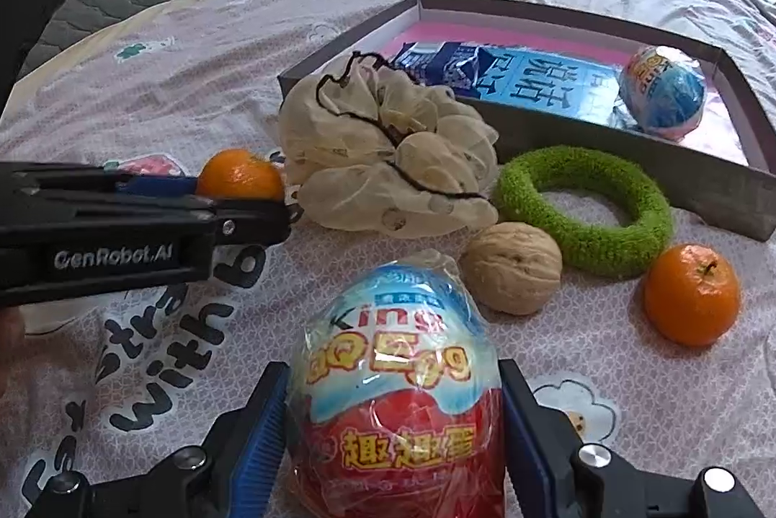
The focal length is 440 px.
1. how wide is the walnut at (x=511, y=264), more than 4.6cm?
No.
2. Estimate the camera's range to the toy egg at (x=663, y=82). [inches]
7.6in.
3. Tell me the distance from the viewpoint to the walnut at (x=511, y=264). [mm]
140mm.
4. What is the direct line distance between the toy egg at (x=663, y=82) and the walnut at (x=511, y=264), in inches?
6.1in.
